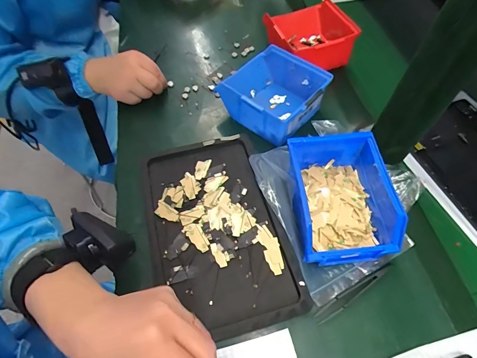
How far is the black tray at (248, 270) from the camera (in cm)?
38.0
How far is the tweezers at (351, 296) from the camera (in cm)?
34.6
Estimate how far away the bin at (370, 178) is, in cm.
37.3
